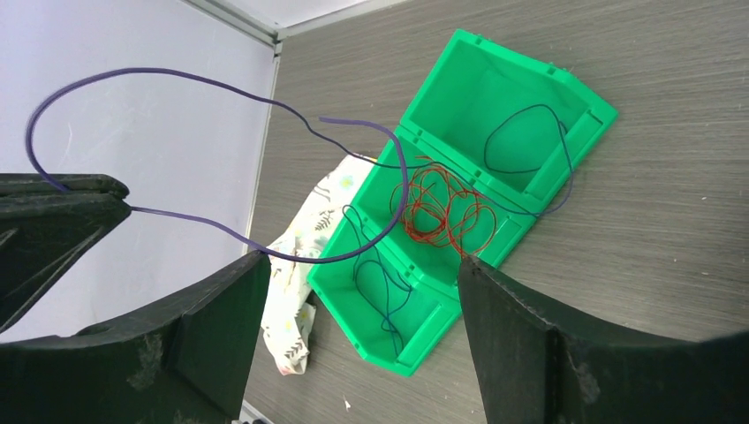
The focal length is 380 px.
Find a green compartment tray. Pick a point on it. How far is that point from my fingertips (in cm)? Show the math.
Where the fingertips would meet: at (362, 263), depth ≈ 14.9 cm
Green compartment tray: at (487, 83), depth ≈ 46.5 cm
Forward = object depth − fingertip depth = 46.5 − 14.9 = 31.6 cm
Right of the fingertips ≈ 14.8 cm
Down from the fingertips ≈ -18.1 cm
Total distance = √(forward² + right² + down²) = √(31.6² + 14.8² + (-18.1)²) = 39.3 cm
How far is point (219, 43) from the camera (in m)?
0.760
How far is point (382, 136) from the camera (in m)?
0.570
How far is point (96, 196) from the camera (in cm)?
15.1
